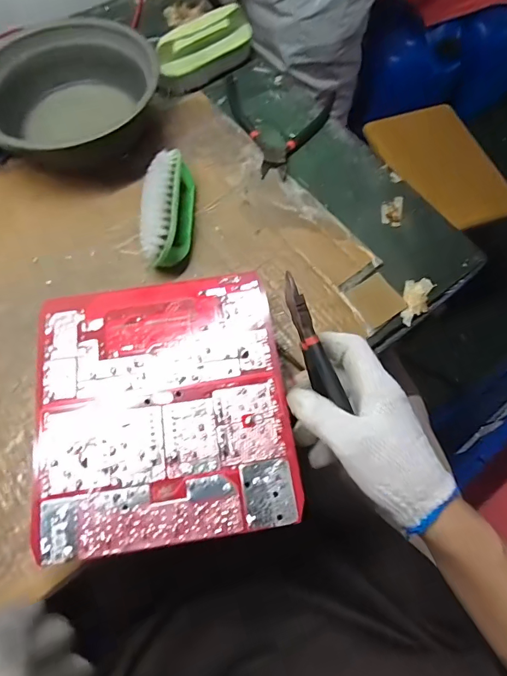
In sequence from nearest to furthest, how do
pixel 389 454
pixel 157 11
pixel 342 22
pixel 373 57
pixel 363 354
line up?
pixel 389 454
pixel 363 354
pixel 157 11
pixel 342 22
pixel 373 57

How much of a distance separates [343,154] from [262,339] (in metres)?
0.262

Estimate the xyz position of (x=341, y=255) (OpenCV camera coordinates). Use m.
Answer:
(0.087, -0.082, 0.417)

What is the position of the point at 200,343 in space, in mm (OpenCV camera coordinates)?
(-42, 4, 335)

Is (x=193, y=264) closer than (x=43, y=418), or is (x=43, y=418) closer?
(x=43, y=418)

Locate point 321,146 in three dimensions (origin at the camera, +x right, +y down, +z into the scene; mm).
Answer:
(76, -214, 470)

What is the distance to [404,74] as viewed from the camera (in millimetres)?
1173

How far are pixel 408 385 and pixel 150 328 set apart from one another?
331 mm

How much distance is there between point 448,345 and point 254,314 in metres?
1.064

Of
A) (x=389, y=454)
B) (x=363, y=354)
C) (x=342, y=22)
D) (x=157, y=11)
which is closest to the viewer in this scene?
(x=389, y=454)

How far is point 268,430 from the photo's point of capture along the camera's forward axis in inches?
12.22

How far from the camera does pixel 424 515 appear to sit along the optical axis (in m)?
0.268

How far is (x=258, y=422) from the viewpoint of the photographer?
1.028 feet

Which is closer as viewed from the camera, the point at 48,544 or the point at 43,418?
the point at 48,544

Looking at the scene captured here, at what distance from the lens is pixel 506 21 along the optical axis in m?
1.196

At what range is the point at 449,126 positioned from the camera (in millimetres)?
878

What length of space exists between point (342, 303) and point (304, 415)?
0.142m

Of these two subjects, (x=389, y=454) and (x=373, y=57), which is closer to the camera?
(x=389, y=454)

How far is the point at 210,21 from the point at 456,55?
1094mm

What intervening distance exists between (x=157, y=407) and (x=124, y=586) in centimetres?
25.6

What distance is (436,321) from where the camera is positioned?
4.125 ft

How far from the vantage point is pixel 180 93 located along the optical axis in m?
0.498

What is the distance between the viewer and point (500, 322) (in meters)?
1.181
